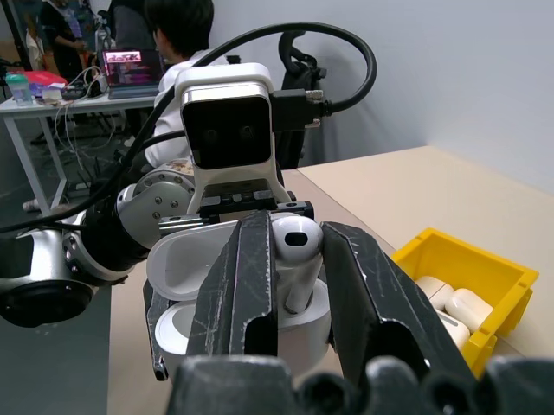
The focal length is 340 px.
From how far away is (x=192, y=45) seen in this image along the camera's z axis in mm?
980

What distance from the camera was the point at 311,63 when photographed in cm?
116.3

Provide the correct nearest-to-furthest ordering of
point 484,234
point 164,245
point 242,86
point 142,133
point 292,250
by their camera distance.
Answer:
point 292,250 → point 164,245 → point 242,86 → point 142,133 → point 484,234

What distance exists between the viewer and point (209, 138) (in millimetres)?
163

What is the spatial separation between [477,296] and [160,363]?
0.373 m

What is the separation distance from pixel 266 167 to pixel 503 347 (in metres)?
0.330

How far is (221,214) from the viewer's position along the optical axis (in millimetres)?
158

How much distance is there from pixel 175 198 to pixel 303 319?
0.530ft

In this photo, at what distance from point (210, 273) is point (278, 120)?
4.59 inches

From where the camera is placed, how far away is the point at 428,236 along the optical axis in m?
0.393

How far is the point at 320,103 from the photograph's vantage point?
0.565ft

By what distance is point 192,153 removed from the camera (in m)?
0.168

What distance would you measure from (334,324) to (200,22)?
3.399 ft

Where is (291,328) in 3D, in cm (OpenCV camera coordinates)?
(0.6, 3.9, 10.9)

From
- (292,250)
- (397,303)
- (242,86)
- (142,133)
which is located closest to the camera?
(397,303)

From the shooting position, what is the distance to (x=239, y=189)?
172 mm

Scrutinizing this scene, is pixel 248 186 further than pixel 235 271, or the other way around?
pixel 248 186

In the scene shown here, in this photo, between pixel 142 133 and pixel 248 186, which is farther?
pixel 142 133

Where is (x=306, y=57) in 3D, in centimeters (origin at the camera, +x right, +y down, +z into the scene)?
(11.7, -51.2, 117.2)

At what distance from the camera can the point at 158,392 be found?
308 millimetres

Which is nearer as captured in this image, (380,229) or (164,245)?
(164,245)

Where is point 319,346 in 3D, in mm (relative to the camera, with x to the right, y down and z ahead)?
(16, 47, 115)

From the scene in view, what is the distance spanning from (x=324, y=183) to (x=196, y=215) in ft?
1.840
